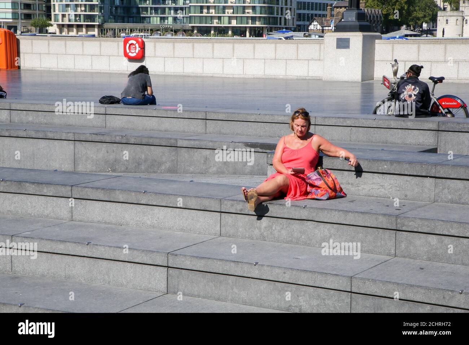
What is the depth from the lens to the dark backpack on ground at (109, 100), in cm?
1093.0
